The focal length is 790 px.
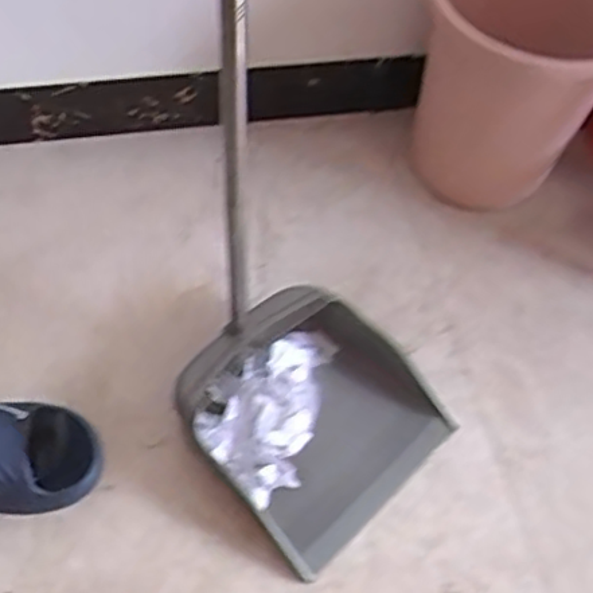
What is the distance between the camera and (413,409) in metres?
0.863

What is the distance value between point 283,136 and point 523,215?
13.39 inches

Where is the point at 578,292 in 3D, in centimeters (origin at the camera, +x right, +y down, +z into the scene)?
(33.8, -0.4, 97.3)

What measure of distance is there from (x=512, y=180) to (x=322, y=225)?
0.248 metres

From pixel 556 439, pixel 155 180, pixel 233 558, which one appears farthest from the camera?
pixel 155 180

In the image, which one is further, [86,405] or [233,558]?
[86,405]

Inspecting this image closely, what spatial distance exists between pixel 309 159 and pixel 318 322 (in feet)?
0.904

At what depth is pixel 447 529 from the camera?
80.8 cm

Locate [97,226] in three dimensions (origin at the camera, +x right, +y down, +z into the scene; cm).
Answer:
(-25.7, -9.0, 100.6)

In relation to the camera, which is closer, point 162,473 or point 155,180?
point 162,473

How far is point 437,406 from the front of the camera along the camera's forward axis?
33.70 inches

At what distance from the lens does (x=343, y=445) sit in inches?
33.34

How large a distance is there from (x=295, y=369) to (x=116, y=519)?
0.246 m

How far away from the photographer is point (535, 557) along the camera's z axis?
800 mm

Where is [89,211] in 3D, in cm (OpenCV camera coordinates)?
(-27.0, -11.0, 101.5)

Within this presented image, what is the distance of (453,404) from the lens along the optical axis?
86.5 cm

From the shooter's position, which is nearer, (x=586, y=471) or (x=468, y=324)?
(x=586, y=471)

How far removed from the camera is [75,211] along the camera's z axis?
3.334 ft

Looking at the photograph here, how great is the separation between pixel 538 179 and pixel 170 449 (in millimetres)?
558

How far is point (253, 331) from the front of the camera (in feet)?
2.755

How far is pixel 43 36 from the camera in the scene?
0.978 m

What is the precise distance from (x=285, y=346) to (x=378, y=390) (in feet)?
0.375

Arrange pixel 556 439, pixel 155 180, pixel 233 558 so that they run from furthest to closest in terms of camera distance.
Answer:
pixel 155 180 > pixel 556 439 > pixel 233 558
